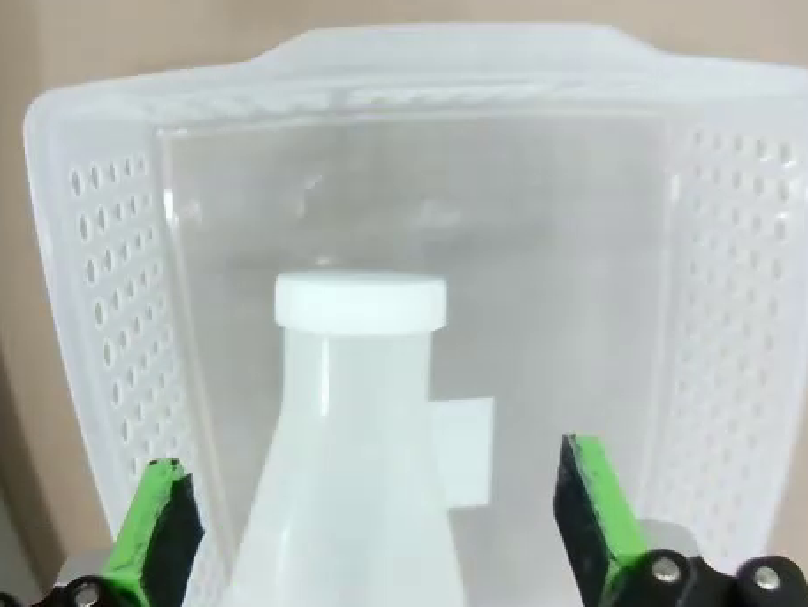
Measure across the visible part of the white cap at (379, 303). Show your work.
Actual span ≈ 4.8 cm
Edges: (276, 303), (444, 303)
Span in pixels = 444 - 276 = 168 px
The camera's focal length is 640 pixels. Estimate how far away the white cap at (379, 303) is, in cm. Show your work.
Depth = focal length × actual span / span in pixels = 640 × 4.8 / 168 = 18.3 cm
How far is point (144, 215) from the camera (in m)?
0.199
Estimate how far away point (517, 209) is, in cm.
22.1
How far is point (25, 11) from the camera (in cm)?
19.1
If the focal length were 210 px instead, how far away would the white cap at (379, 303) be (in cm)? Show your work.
Depth = focal length × actual span / span in pixels = 210 × 4.8 / 168 = 6.0 cm
